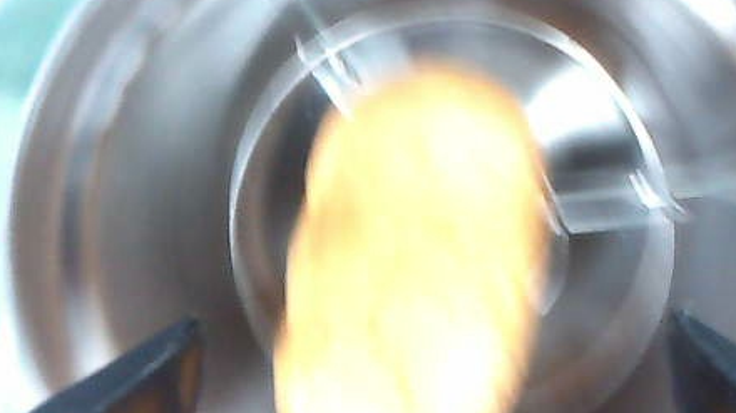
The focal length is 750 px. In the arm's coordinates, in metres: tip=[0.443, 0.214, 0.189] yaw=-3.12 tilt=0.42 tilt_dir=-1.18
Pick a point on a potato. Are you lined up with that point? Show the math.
Potato: pixel (412, 298)
Spot straight below the gripper: (458, 315)
Error right in the image ≈ -0.009 m
Error up in the image ≈ 0.002 m
Image right, in the arm's axes = (cos(yaw), sin(yaw)) = (cos(-3.12), sin(-3.12)) = (-1.000, -0.022)
Image up, in the arm's axes = (-sin(yaw), cos(yaw)) = (0.022, -1.000)
Move = error right × image right + error up × image up = -0.009 × (-1.000, -0.022) + 0.002 × (0.022, -1.000) = (0.009, -0.002) m
New position = tip + move = (0.443, 0.214) + (0.009, -0.002) = (0.452, 0.212) m
Length of the move = √(0.009² + (-0.002)²) = 0.009 m
Lined up (within 0.02 m)? 0.009 < 0.02, so yes
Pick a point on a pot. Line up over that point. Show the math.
Pot: pixel (138, 181)
Spot straight below the gripper: (458, 315)
Error right in the image ≈ -0.070 m
Error up in the image ≈ 0.025 m
Image right, in the arm's axes = (cos(yaw), sin(yaw)) = (cos(-3.12), sin(-3.12)) = (-1.000, -0.022)
Image up, in the arm's axes = (-sin(yaw), cos(yaw)) = (0.022, -1.000)
Move = error right × image right + error up × image up = -0.070 × (-1.000, -0.022) + 0.025 × (0.022, -1.000) = (0.071, -0.023) m
New position = tip + move = (0.443, 0.214) + (0.071, -0.023) = (0.514, 0.191) m
Length of the move = √(0.071² + (-0.023)²) = 0.075 m
Lined up before the move (within 0.02 m)? 0.075 ≥ 0.02, so no
